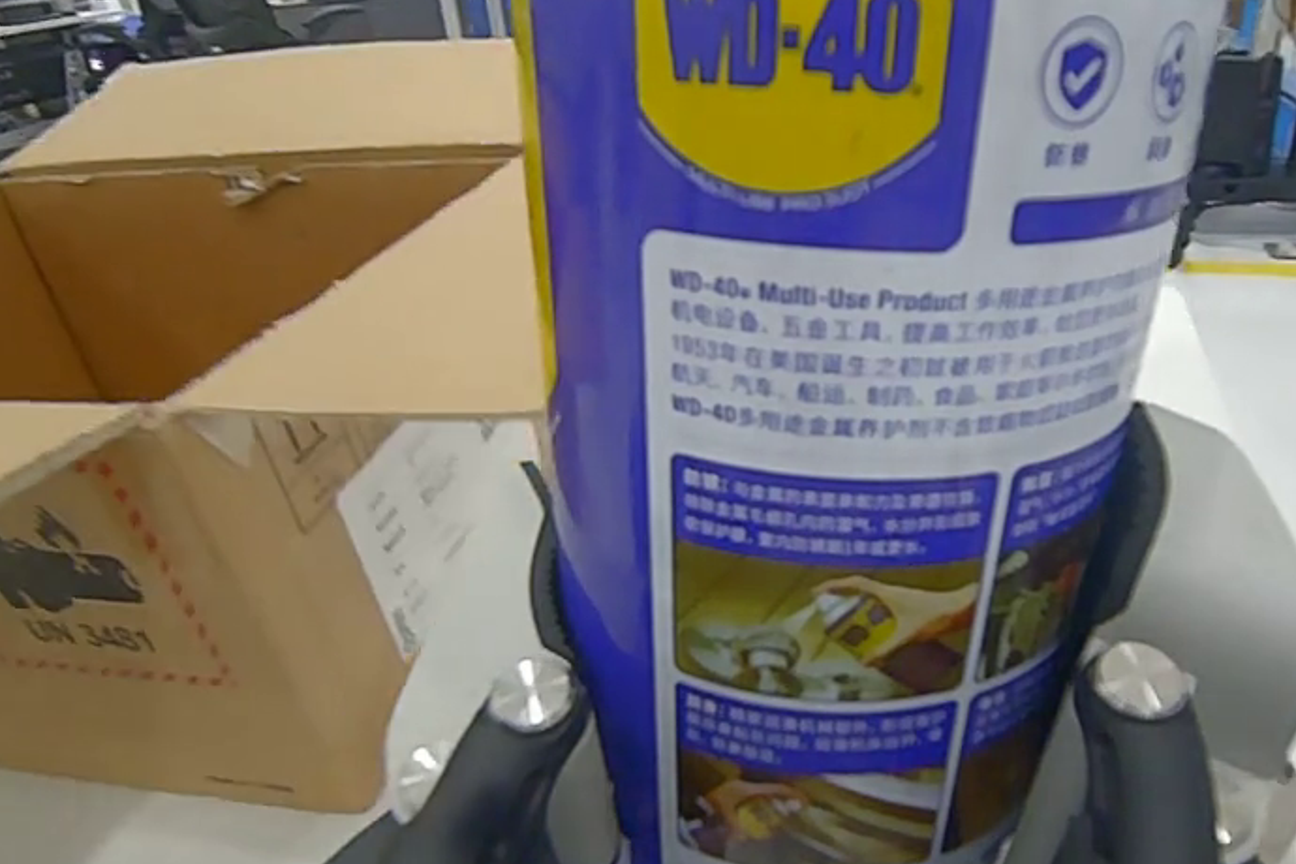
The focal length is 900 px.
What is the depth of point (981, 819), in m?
0.098
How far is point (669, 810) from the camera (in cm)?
9.7
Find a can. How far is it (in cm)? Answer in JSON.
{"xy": [846, 305], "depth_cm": 6.7}
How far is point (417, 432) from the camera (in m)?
0.318
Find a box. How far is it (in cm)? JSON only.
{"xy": [59, 417], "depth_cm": 20.5}
